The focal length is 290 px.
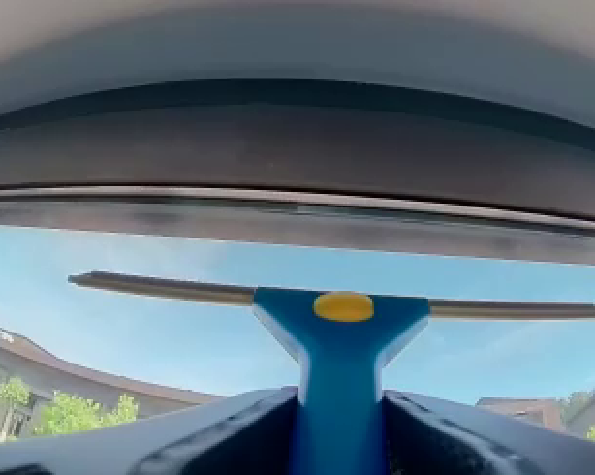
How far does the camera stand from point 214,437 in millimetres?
64

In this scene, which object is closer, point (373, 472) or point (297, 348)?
point (373, 472)

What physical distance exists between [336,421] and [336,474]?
0.053 feet

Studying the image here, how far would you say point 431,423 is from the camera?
2.60 inches

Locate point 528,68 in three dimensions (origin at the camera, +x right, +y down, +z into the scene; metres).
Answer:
(0.170, -0.133, 0.165)

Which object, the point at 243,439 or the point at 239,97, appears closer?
the point at 243,439

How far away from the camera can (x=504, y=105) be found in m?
0.195

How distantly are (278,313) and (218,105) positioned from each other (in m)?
0.186

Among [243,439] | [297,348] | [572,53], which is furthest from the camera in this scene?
[572,53]

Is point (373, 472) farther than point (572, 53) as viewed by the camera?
No

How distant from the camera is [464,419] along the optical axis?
66 millimetres

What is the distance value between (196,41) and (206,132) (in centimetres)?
7.2

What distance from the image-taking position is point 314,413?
8.5 cm

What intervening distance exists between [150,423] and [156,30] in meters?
0.252

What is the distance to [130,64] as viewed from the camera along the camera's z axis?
0.713 feet

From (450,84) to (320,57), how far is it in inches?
3.99

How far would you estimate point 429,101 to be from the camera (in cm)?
20.6

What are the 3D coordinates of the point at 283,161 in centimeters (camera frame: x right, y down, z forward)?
(-1.1, -6.0, 23.1)

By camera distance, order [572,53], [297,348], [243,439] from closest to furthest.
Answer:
[243,439], [297,348], [572,53]

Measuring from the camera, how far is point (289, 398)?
0.089m

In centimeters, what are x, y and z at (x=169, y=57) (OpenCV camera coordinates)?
(-10.5, -14.3, 21.1)

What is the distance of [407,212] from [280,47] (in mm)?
163

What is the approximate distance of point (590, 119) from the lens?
174 millimetres
